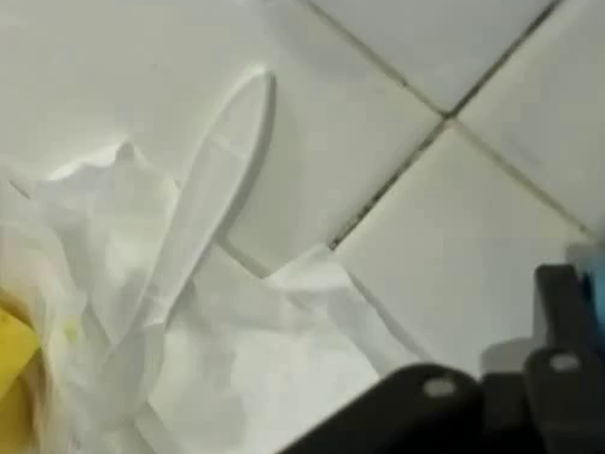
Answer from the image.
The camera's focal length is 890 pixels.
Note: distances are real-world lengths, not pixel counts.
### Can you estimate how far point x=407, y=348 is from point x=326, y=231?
~3.7 cm

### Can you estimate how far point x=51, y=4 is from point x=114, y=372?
~10.7 cm

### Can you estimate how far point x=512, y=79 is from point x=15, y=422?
~23.2 cm

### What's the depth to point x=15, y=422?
~31.9 cm

